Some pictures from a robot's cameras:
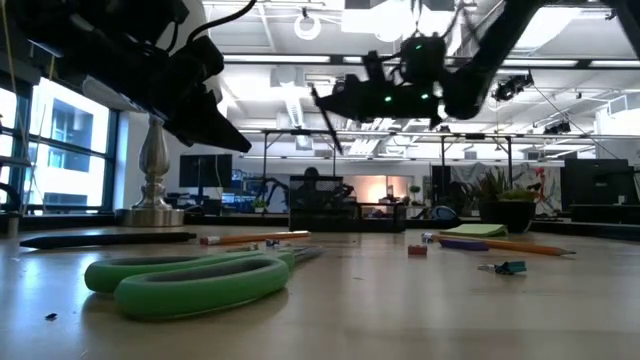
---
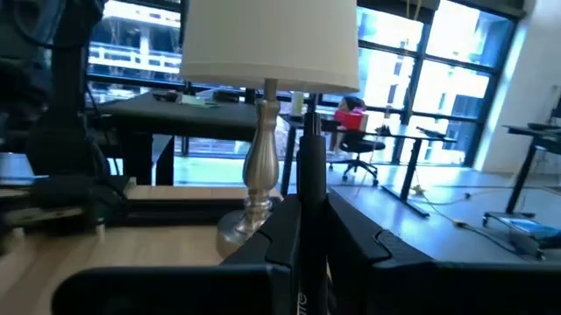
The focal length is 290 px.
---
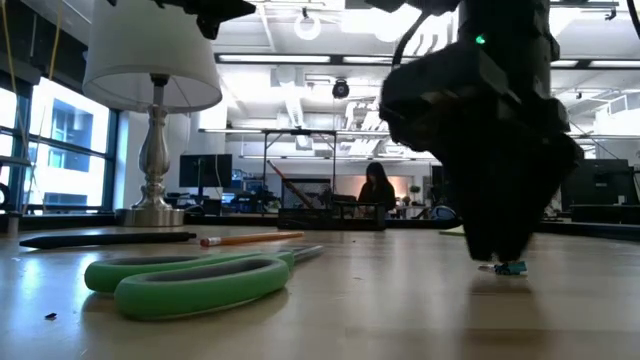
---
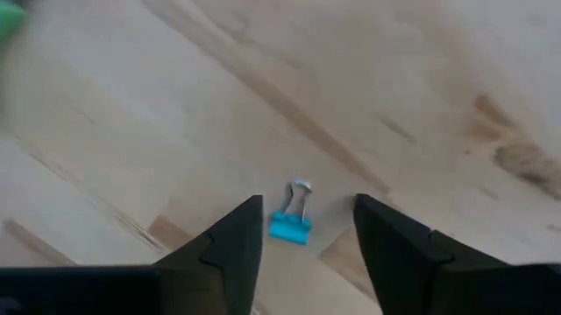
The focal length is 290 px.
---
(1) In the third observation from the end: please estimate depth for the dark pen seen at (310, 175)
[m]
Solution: 0.10
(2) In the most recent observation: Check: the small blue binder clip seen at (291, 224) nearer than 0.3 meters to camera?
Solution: yes
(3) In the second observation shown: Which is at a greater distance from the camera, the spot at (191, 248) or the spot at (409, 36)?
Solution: spot at (409, 36)
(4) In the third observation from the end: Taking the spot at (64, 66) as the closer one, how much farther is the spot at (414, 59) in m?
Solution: 3.64
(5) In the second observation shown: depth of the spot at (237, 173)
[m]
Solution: 3.16
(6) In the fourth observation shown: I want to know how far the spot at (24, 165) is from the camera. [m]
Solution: 0.13
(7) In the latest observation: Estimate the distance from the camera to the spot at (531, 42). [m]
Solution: 0.09
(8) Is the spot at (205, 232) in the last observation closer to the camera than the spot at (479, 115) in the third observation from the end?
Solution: yes
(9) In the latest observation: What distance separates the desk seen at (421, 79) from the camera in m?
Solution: 0.10
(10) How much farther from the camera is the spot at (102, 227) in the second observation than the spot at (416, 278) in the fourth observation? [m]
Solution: 0.39
